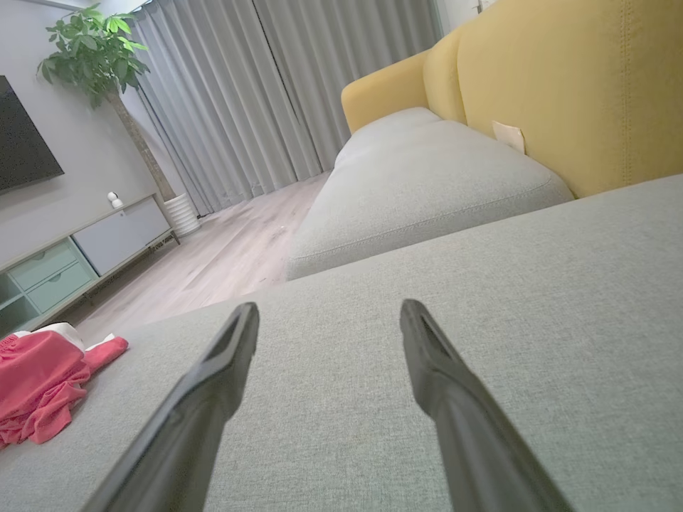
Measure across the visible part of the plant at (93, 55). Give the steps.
Physical size ≈ 79.3 cm
Opposite edges: (44, 78), (132, 38)
Size in the image = √((132 − 44)² + (78 − 38)²) = 97 px
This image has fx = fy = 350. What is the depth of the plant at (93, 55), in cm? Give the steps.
Distance = focal length × physical size ÷ size in the image = 350 × 79.3 ÷ 97 = 286.1 cm
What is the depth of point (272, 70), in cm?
347.4
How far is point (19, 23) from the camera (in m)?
2.57
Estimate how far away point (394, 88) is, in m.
2.60
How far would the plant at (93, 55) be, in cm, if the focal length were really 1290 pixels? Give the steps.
Distance = focal length × physical size ÷ size in the image = 1290 × 79.3 ÷ 97 = 1054.6 cm
